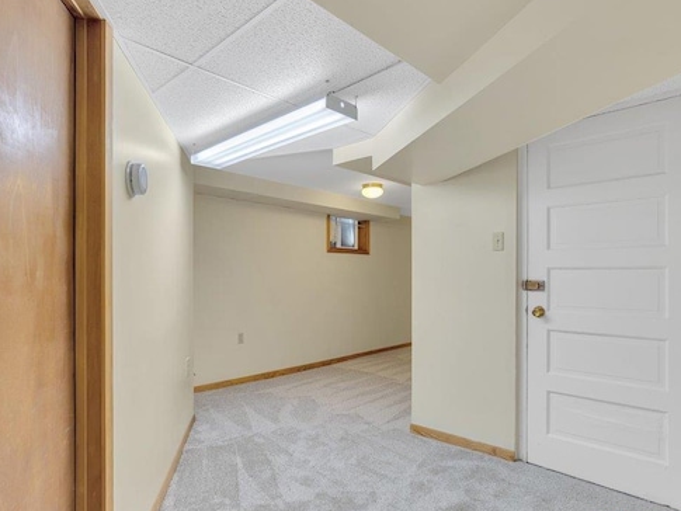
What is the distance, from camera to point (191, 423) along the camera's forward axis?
2.84 meters

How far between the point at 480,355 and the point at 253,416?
1.87 meters

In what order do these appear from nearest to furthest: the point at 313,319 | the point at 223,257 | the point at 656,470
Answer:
1. the point at 656,470
2. the point at 223,257
3. the point at 313,319

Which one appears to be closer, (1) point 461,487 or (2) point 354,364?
(1) point 461,487

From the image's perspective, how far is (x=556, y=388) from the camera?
241 cm

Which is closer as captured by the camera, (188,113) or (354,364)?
(188,113)

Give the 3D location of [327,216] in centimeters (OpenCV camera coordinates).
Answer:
(-19, -53, 515)

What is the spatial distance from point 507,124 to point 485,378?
171 centimetres

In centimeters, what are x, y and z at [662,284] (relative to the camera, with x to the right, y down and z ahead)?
(169, 15, 211)

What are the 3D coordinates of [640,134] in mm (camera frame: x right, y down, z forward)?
(1642, -666, 2206)

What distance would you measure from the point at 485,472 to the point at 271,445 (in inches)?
54.2

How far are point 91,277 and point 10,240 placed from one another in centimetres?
32

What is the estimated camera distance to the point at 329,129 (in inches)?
89.3

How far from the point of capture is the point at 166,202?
2.07 meters

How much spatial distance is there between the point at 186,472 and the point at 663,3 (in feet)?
9.27

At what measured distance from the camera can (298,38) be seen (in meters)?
1.35

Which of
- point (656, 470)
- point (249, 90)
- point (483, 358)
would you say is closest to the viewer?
point (249, 90)

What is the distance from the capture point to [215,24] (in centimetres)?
124

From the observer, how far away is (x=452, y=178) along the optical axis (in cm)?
283

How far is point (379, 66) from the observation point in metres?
1.62

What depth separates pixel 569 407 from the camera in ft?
7.76

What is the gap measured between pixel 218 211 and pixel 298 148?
1.53m

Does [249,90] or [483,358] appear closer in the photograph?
[249,90]
